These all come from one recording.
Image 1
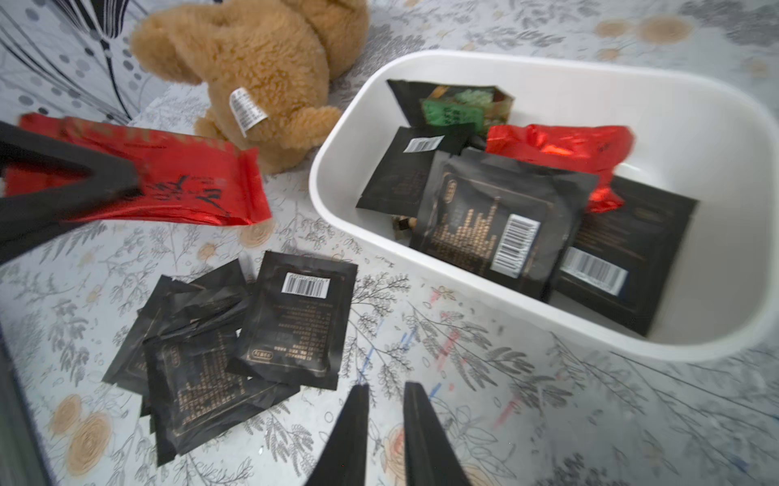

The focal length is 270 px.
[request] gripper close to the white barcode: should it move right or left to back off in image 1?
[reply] Left
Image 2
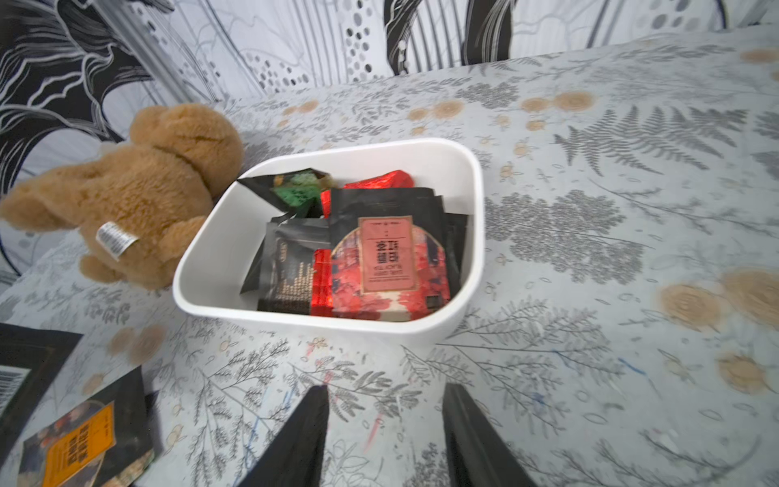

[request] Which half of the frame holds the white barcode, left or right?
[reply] Left
